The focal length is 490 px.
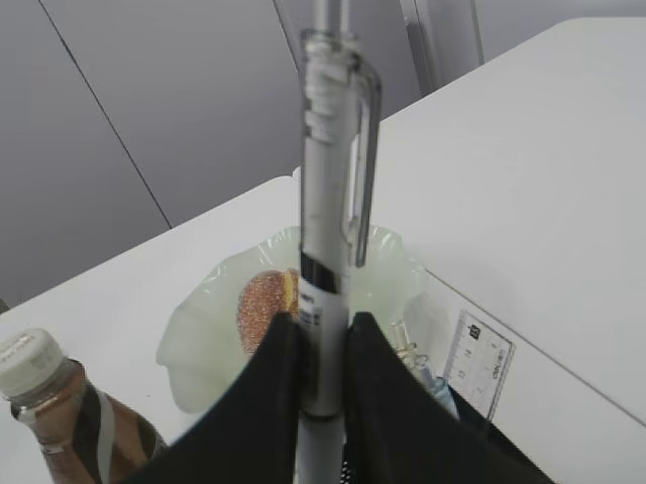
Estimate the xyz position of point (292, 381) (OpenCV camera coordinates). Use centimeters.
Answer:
(-0.6, 2.9, 9.2)

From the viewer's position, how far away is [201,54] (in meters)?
1.048

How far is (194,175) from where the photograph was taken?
113.7 centimetres

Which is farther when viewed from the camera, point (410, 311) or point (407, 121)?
point (407, 121)

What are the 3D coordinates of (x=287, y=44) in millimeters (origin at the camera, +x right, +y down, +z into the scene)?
(-85, -398, 1109)

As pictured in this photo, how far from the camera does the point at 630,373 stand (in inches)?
12.29

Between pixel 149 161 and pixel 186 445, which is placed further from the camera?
pixel 149 161

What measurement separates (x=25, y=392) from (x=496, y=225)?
0.403m

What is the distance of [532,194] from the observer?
1.667 ft

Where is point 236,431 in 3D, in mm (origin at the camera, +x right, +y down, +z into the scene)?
(-13, 30, 72)

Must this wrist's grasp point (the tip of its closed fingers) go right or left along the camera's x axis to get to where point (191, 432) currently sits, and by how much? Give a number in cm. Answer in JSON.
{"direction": "left", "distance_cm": 1.8}

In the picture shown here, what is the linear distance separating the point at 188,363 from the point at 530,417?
24.9cm

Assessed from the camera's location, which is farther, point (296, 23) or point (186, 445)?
point (296, 23)

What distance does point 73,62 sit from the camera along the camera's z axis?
972 millimetres

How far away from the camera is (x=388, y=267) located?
422 millimetres

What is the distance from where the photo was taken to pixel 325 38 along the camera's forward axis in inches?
3.58

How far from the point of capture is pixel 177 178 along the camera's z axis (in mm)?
1124

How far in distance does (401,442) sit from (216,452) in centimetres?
2.5

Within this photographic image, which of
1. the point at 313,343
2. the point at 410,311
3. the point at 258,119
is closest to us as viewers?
the point at 313,343

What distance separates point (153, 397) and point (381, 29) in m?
1.082

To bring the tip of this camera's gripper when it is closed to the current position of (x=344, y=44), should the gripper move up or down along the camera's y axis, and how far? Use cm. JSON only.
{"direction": "up", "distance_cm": 5.8}

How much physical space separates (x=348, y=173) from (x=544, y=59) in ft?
2.735

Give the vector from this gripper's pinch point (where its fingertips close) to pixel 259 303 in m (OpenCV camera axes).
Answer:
(-0.050, 0.037, 0.267)

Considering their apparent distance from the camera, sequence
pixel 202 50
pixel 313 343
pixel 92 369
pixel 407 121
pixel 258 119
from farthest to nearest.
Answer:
pixel 258 119
pixel 202 50
pixel 407 121
pixel 92 369
pixel 313 343

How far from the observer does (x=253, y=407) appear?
78 millimetres

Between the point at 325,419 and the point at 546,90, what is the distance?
28.03 inches

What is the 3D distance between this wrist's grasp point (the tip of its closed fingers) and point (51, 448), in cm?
21.1
